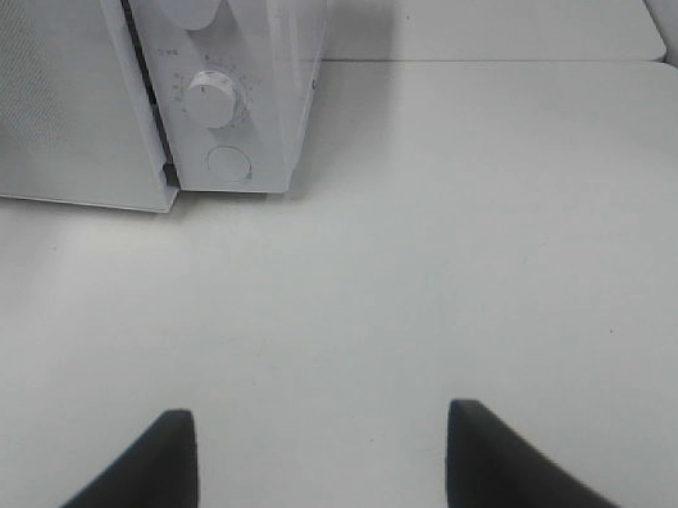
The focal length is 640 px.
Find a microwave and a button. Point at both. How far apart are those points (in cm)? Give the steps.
Microwave: pixel (237, 87), depth ≈ 44.7 cm
Button: pixel (230, 166), depth ≈ 49.9 cm
Difference across the image ≈ 4.6 cm
Depth difference = 49.9 - 44.7 = 5.2 cm
Distance = √(difference across the image² + depth difference²) = √(4.6² + 5.2²) = 6.9 cm
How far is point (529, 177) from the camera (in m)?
0.543
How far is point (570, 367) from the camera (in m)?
0.415
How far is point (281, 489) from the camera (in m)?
0.366
